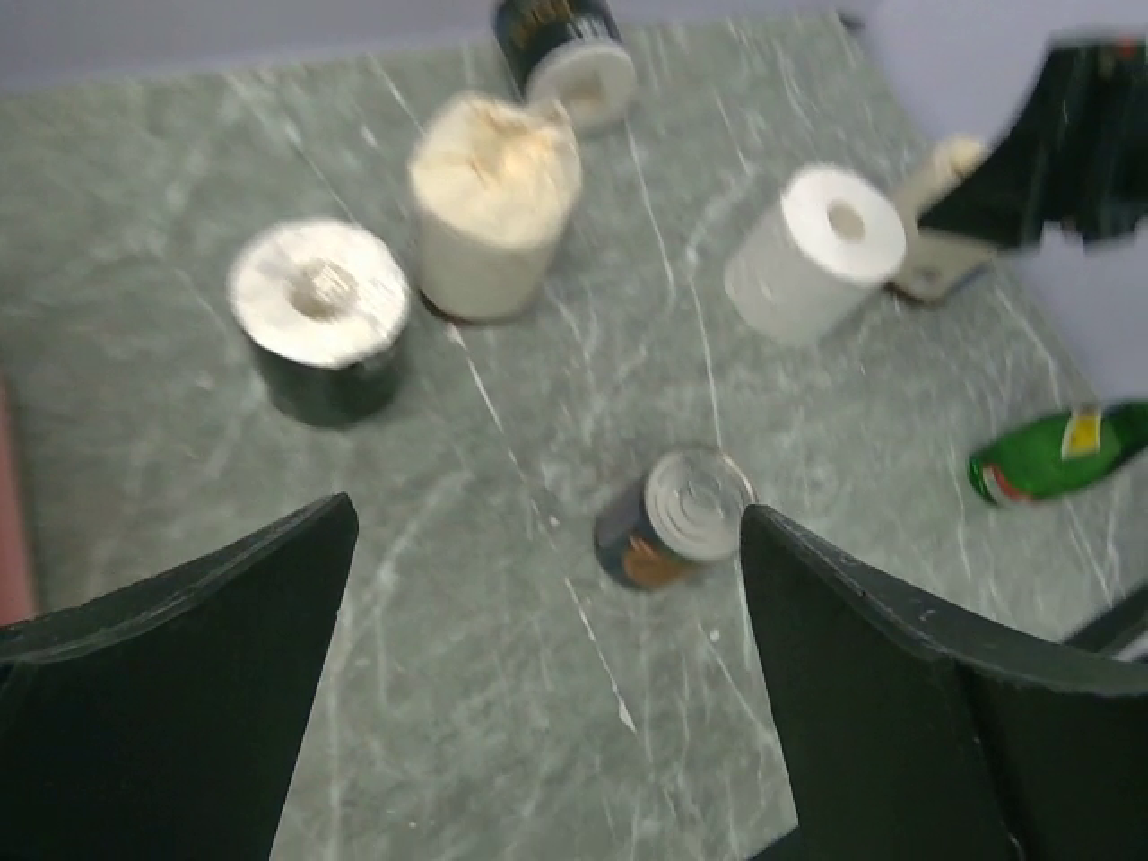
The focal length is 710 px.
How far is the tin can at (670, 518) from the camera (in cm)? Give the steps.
Real size ~ 6.6 cm
Endpoints: (636, 479), (711, 564)
Size in the image = sqrt((711 - 636)**2 + (564 - 479)**2) = 113 px
Depth = focal length * real size / size in the image = 710 * 6.6 / 113 = 41.5 cm
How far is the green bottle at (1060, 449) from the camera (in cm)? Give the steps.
Real size ~ 6.2 cm
Endpoints: (1052, 415), (1071, 491)
Size in the image = sqrt((1071 - 1052)**2 + (491 - 415)**2) = 78 px
Depth = focal length * real size / size in the image = 710 * 6.2 / 78 = 56.4 cm
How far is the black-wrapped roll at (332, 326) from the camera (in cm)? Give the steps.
Real size ~ 13.2 cm
Endpoints: (287, 222), (371, 415)
Size in the image = sqrt((371 - 287)**2 + (415 - 222)**2) = 210 px
Depth = focal length * real size / size in the image = 710 * 13.2 / 210 = 44.6 cm
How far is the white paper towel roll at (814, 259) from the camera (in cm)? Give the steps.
Real size ~ 14.7 cm
Endpoints: (757, 329), (874, 188)
Size in the image = sqrt((874 - 757)**2 + (329 - 188)**2) = 183 px
Depth = focal length * real size / size in the image = 710 * 14.7 / 183 = 57.0 cm
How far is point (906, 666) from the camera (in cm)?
7.5
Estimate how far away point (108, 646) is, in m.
0.074
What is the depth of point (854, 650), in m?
0.090
